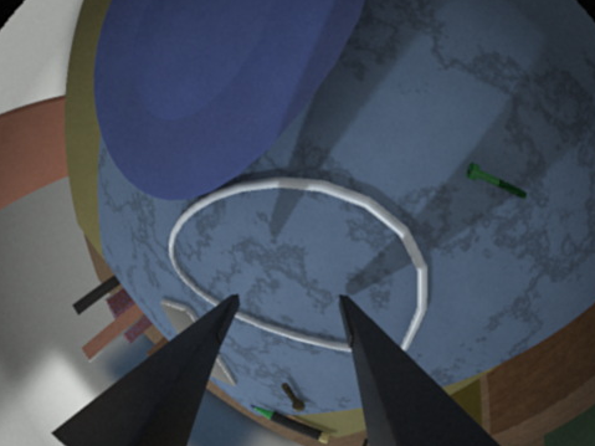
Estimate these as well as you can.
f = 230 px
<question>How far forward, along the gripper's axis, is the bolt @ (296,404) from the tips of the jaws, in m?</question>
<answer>0.040</answer>
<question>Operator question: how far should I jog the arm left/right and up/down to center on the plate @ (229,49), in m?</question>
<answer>0.032 left, then 0.151 up</answer>
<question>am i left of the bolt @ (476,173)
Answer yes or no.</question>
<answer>Yes</answer>
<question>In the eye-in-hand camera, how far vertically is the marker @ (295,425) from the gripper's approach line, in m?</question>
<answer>0.259 down</answer>
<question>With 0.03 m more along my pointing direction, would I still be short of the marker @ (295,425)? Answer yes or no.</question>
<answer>Yes</answer>
